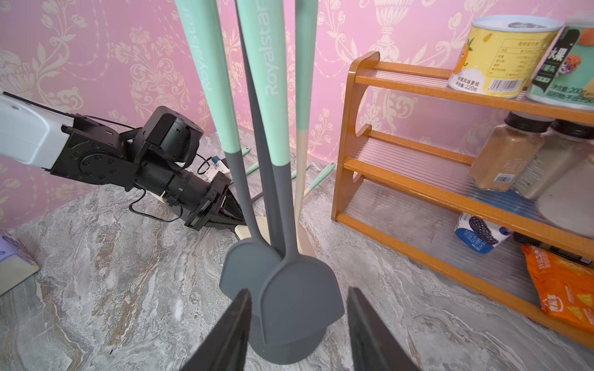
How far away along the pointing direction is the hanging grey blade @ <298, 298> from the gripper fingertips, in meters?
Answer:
0.086 m
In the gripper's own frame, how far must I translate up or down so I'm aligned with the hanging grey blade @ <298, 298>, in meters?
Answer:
down: 0.117 m
